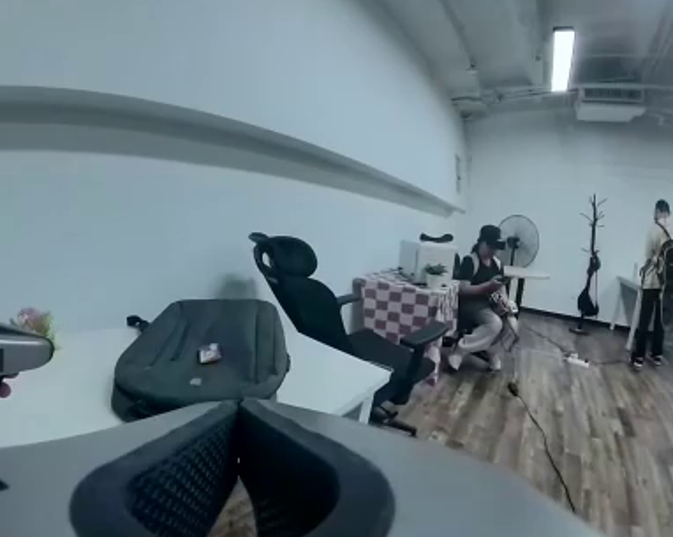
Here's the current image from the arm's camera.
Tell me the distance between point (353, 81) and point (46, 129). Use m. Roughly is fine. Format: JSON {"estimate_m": 1.67}
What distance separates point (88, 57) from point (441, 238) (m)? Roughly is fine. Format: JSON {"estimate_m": 2.95}
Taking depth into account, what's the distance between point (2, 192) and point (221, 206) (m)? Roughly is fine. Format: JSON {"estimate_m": 0.82}
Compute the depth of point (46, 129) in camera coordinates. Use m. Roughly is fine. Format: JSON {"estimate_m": 0.45}
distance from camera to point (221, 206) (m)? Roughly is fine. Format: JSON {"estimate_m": 1.04}
